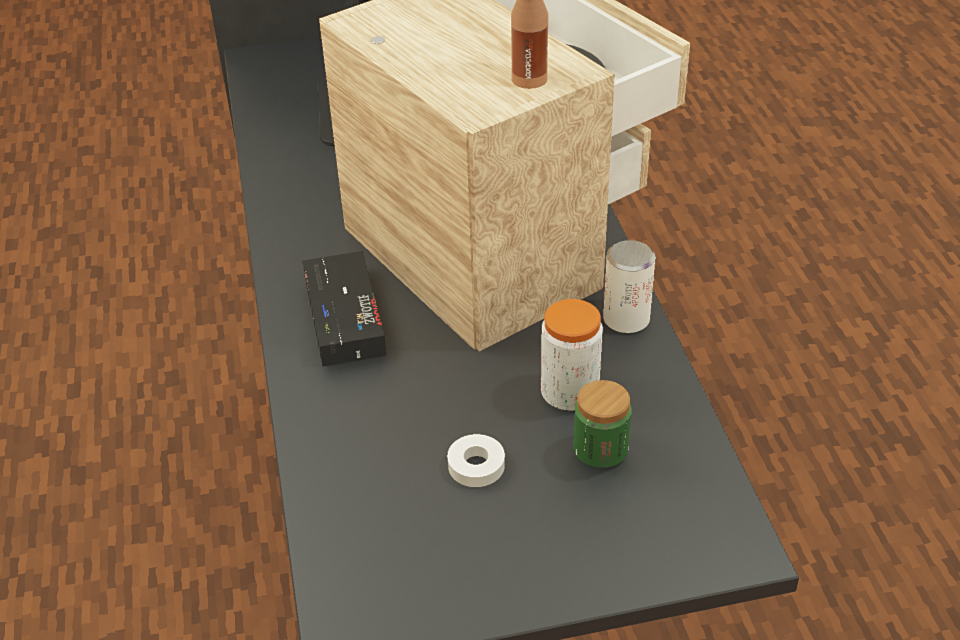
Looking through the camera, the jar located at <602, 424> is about 5.0 feet away.
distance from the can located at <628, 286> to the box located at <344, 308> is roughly 1.3 feet
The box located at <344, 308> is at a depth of 5.7 feet.
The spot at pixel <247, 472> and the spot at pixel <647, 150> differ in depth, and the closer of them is the spot at pixel <647, 150>.
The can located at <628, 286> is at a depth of 5.5 feet.
